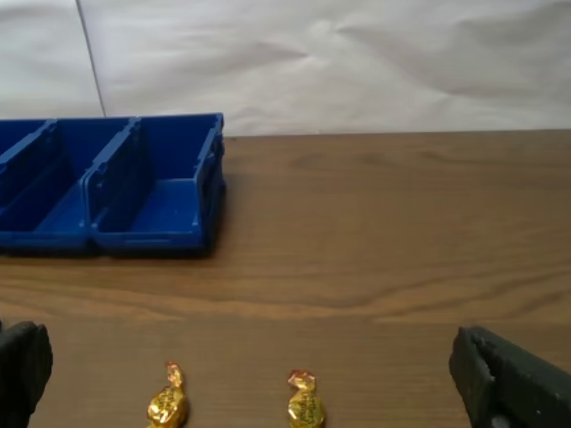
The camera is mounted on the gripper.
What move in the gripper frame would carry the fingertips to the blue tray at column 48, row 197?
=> Left 9.0 in, then down 5.8 in, then forward 12.9 in
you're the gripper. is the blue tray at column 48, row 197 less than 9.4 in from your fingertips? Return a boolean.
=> False
